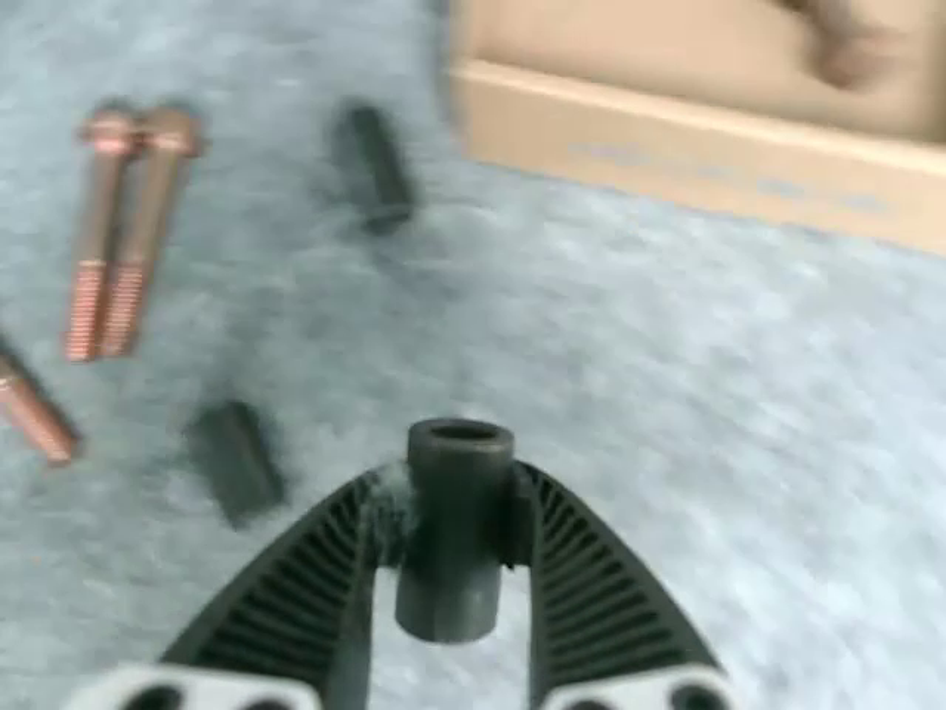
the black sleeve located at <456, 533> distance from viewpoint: 11 centimeters.
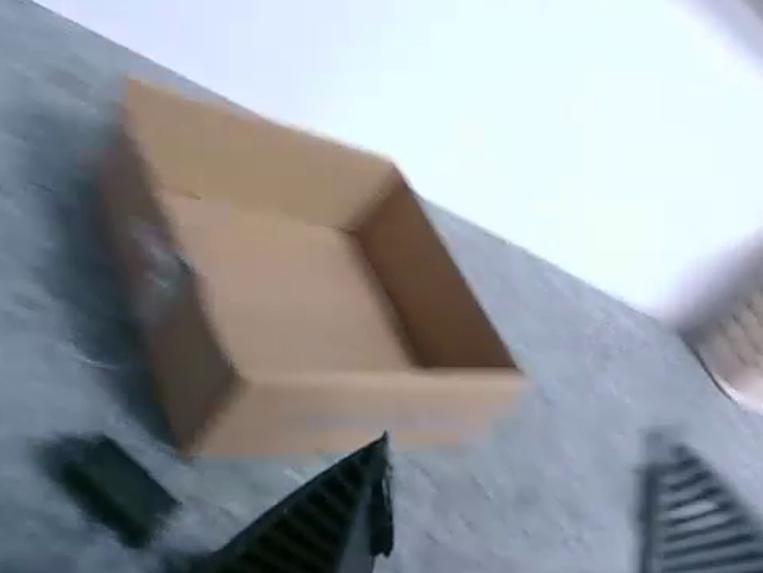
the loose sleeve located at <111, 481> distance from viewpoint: 22 centimeters.
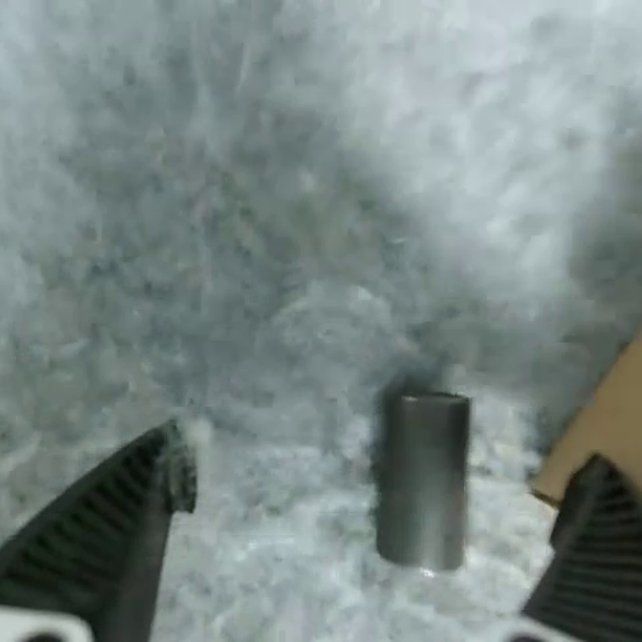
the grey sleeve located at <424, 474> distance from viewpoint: 13 centimeters.
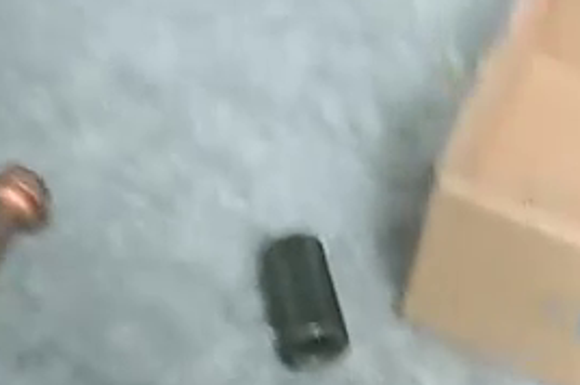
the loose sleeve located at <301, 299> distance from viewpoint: 25 centimeters.
